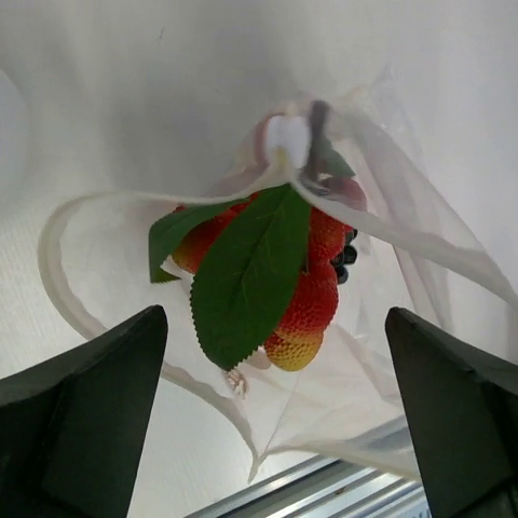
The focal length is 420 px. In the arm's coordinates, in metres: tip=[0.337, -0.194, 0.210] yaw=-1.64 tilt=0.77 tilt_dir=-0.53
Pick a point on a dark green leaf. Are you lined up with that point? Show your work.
Dark green leaf: at (246, 277)
Going straight down, the gripper lands at: (253, 296)
Offset right in the picture: about -0.002 m
Offset up in the picture: about 0.008 m
Picture right, in the arm's axes = (cos(yaw), sin(yaw)) = (cos(-1.64), sin(-1.64)) = (-0.069, -0.998)
Picture up, in the arm's axes = (-sin(yaw), cos(yaw)) = (0.998, -0.069)
Move = offset right * picture right + offset up * picture up = -0.002 * (-0.069, -0.998) + 0.008 * (0.998, -0.069) = (0.008, 0.001) m
Goal = tip + move = (0.337, -0.194) + (0.008, 0.001) = (0.345, -0.193) m
Distance to move = sqrt(0.008^2 + 0.001^2) = 0.008 m
Lined up (within 0.02 m)? 0.008 < 0.02, so yes
